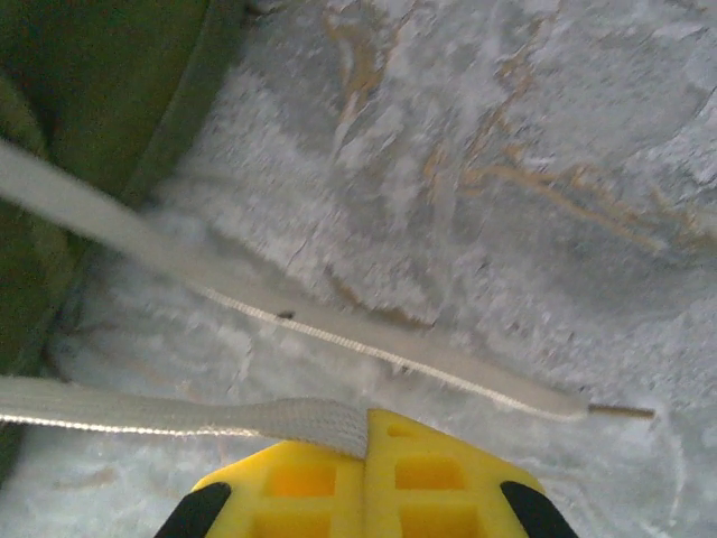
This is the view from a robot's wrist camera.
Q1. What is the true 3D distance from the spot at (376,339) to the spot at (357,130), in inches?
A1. The spot at (357,130) lies at a distance from the spot at (376,339) of about 2.7 in.

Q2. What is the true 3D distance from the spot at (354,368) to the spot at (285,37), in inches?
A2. The spot at (285,37) lies at a distance from the spot at (354,368) of about 4.4 in.

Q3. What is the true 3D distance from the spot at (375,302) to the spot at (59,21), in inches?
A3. The spot at (59,21) lies at a distance from the spot at (375,302) of about 4.4 in.

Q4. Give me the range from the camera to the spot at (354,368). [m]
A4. The distance between the lens and the spot at (354,368) is 0.147 m.

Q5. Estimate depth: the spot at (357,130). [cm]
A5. The spot at (357,130) lies at roughly 14.3 cm from the camera.

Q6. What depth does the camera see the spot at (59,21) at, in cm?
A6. The spot at (59,21) sits 10.0 cm from the camera.

